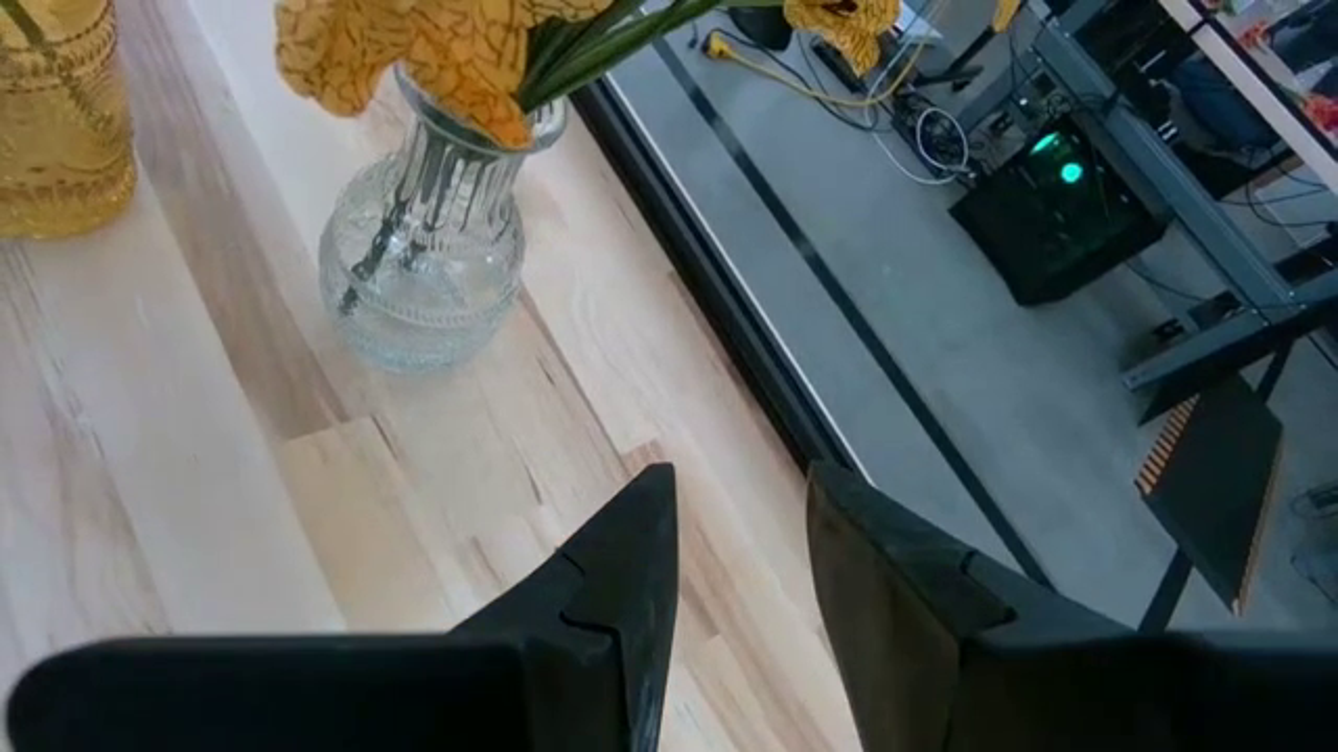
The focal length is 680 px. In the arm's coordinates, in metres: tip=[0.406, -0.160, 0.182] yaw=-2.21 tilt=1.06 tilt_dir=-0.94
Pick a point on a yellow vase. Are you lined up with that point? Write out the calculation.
Yellow vase: at (67, 153)
Where the gripper would land, going straight down: (467, 694)
Error right in the picture ~ -0.161 m
Error up in the picture ~ 0.123 m
Picture right, in the arm's axes = (cos(yaw), sin(yaw)) = (cos(-2.21), sin(-2.21)) = (-0.597, -0.803)
Picture up, in the arm's axes = (-sin(yaw), cos(yaw)) = (0.803, -0.597)
Move = error right * picture right + error up * picture up = -0.161 * (-0.597, -0.803) + 0.123 * (0.803, -0.597) = (0.195, 0.056) m
Goal = tip + move = (0.406, -0.160) + (0.195, 0.056) = (0.601, -0.104) m
Distance to move = sqrt(0.195**2 + 0.056**2) = 0.203 m
Lined up (within 0.02 m)? 0.203 >= 0.02, so no
